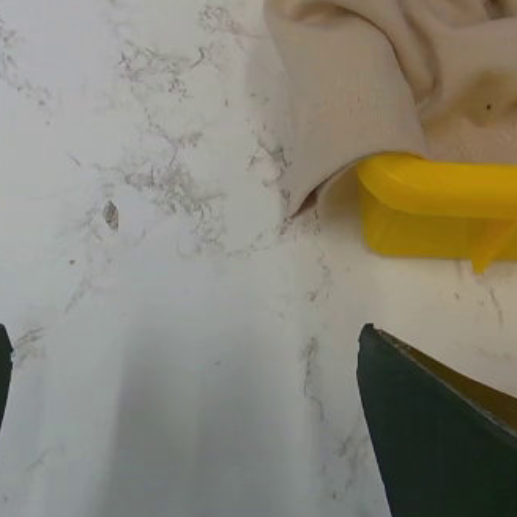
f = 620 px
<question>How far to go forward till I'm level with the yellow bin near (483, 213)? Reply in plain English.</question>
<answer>Along the tool axis, the yellow bin near (483, 213) sits beyond the tool tip by 4.4 centimetres.</answer>
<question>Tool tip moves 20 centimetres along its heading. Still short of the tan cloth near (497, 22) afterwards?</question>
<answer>No.</answer>
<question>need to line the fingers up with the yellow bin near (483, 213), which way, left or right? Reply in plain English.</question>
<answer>To grasp the yellow bin near (483, 213), the jaws have to slide right.</answer>
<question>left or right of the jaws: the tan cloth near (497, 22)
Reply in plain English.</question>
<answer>To bring the tool in line with the tan cloth near (497, 22), nudge it right.</answer>
